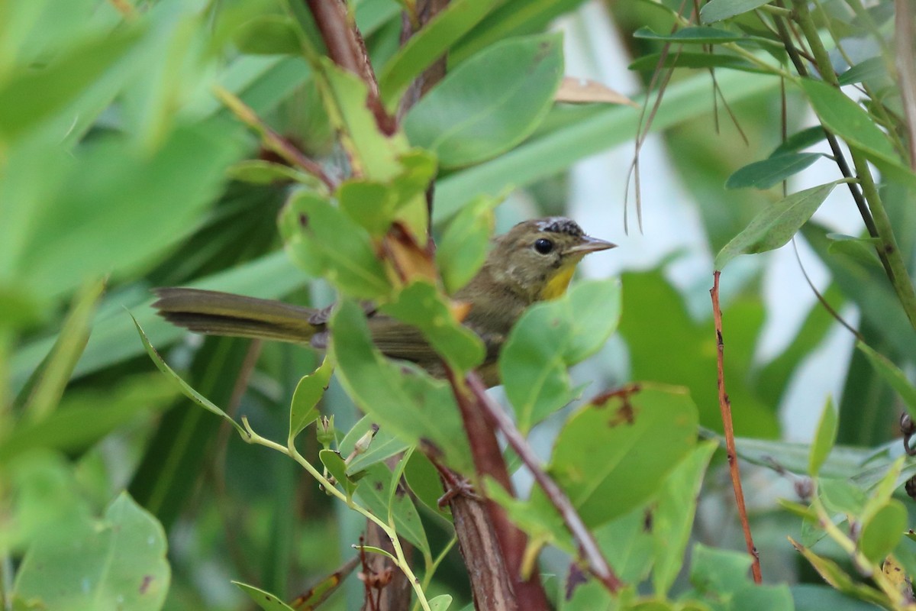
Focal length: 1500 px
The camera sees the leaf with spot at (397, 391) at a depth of 13.9 in.
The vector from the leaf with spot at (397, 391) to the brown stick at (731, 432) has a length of 4.9 in.
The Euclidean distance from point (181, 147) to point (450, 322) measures 2.8 in.
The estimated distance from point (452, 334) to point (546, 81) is 2.6 in.
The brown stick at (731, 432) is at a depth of 17.0 in.
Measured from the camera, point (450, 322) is 13.5 in away.
